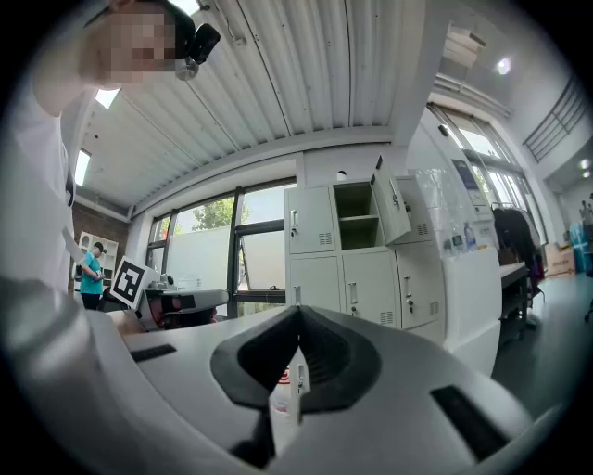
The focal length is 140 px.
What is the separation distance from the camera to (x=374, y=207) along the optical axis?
2.715 ft

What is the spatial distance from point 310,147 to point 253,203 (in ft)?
3.58

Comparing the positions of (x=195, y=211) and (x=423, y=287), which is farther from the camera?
(x=195, y=211)

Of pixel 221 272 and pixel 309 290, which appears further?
pixel 221 272

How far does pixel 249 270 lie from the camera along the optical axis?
171.7 centimetres

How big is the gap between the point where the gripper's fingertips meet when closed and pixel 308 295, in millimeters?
664

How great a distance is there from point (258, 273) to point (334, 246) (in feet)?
4.01

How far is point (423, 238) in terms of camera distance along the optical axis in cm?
64.4

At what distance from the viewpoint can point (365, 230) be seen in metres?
1.03

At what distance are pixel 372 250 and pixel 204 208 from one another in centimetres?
259.5

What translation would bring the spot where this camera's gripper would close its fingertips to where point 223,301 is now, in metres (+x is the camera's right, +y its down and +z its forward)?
(-0.120, 0.056, 0.102)

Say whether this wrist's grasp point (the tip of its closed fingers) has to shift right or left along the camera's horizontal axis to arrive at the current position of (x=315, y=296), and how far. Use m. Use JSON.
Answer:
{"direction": "right", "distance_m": 0.096}

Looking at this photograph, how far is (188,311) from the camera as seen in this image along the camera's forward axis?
0.17 m

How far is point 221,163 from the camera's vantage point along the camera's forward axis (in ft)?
5.60

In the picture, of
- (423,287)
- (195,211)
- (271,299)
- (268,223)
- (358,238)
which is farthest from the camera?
(195,211)

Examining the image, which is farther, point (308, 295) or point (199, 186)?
point (199, 186)

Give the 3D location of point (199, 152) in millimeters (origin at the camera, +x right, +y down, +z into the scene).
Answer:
(-1413, -1203, 1575)

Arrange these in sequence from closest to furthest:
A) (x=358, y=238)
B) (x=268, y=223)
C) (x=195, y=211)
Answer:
(x=358, y=238)
(x=268, y=223)
(x=195, y=211)

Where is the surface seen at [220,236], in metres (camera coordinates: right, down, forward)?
(-1.129, -0.011, 1.881)

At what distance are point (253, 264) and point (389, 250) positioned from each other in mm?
1521

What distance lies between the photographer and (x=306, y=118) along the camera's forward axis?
1.32 metres

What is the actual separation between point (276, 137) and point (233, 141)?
22.10 inches

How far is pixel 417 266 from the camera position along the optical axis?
0.62 m

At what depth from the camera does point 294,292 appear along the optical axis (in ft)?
2.41

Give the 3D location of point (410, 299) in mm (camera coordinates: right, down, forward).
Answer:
(581, 325, 581)

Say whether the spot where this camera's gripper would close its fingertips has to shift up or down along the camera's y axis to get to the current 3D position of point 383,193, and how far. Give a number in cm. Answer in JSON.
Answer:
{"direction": "up", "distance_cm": 28.2}

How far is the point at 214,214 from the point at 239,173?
830mm
